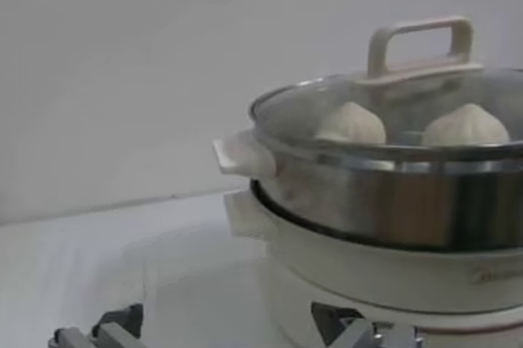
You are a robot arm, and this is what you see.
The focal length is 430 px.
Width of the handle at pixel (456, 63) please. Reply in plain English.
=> The handle at pixel (456, 63) is roughly 0.043 m across.
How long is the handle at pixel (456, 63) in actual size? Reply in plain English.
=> At its longest, the handle at pixel (456, 63) measures roughly 0.091 m.
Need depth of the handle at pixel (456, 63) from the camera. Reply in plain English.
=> The photo places the handle at pixel (456, 63) at a depth of 0.357 m.
